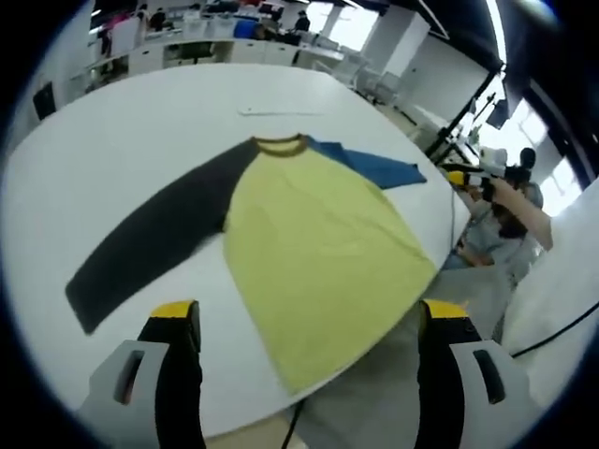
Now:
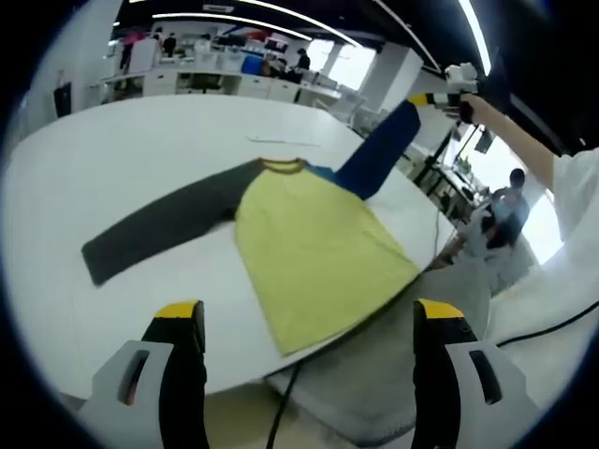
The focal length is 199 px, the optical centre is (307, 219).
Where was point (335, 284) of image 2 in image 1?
[346, 302]
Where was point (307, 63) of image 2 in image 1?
[306, 24]
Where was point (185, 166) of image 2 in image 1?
[163, 159]
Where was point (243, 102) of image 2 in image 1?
[235, 69]
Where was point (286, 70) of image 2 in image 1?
[283, 33]
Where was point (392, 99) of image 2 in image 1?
[397, 62]
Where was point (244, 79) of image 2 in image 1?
[237, 43]
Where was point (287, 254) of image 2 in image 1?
[290, 270]
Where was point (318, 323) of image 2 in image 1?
[327, 350]
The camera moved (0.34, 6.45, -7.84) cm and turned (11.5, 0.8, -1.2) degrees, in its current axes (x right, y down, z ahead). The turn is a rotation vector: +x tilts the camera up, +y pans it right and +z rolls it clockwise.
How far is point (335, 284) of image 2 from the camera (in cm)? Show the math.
Same point in image 1: (346, 302)
Lens distortion: too large to triangulate
Depth by eye ≈ 32.0 cm
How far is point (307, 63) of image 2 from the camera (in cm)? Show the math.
Same point in image 1: (306, 24)
Lens distortion: too large to triangulate
Depth by eye ≈ 367.7 cm
